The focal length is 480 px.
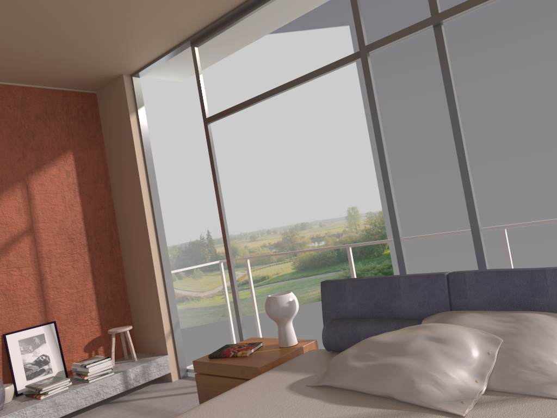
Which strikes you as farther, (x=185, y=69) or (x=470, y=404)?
(x=185, y=69)

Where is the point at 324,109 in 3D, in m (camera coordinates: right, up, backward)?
(2.18, 4.70, -22.83)

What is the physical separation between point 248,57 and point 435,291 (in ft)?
70.2

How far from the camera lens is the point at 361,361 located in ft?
7.11

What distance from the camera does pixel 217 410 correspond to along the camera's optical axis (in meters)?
2.20

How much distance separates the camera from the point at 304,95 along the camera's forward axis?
74.5ft

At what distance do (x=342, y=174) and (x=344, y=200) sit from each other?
47.7 inches

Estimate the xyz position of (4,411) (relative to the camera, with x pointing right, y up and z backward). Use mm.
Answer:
(-2178, -1607, -3836)

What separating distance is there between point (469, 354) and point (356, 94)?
22182 millimetres

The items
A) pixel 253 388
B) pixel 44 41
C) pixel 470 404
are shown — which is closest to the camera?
pixel 470 404

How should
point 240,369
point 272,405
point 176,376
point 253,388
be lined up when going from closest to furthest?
point 272,405 < point 253,388 < point 240,369 < point 176,376

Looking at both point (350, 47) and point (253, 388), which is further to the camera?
point (350, 47)

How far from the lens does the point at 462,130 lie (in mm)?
2862

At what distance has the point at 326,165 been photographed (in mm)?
22659

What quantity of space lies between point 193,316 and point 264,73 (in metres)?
11.6

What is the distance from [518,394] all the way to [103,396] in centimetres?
362

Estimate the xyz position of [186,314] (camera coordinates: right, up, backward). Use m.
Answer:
(-4.08, -4.66, -21.35)

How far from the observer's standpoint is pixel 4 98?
462 cm

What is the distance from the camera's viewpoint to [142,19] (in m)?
3.86

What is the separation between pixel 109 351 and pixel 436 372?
3.98 m

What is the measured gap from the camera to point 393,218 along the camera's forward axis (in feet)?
10.3

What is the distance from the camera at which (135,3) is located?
3.58 m

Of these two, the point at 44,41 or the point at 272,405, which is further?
the point at 44,41
